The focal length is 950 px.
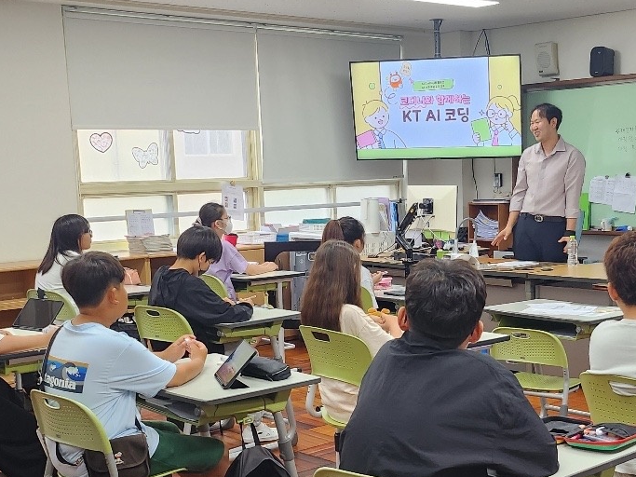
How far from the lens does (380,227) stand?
759cm

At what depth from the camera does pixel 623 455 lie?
2278 millimetres

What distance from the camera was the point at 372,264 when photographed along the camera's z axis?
6621 millimetres

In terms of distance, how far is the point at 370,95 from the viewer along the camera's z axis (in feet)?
28.7

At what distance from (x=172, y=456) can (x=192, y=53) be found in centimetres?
527

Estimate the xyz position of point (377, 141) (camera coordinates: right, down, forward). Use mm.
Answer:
(556, -888, 8810)

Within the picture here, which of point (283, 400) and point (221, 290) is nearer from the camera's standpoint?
point (283, 400)

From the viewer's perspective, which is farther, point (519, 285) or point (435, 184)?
point (435, 184)

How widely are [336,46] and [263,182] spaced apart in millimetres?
1463

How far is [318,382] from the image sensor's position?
11.7 ft

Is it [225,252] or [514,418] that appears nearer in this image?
[514,418]

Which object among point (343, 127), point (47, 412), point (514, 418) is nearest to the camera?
point (514, 418)

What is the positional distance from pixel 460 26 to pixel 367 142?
55.2 inches

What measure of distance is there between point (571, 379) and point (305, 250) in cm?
331

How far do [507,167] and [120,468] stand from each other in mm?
6538

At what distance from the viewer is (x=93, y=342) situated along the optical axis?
3138 mm

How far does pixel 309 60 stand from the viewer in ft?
28.5

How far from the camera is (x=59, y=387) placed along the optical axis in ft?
10.5

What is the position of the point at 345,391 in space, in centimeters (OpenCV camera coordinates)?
(11, 62, 384)

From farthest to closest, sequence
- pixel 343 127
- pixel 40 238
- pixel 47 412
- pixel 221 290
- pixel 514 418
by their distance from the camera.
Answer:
pixel 343 127, pixel 40 238, pixel 221 290, pixel 47 412, pixel 514 418

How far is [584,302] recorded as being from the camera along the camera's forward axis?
5352 mm

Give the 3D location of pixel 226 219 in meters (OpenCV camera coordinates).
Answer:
(-0.62, -0.13, 6.74)

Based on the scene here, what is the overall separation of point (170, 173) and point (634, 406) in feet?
19.6
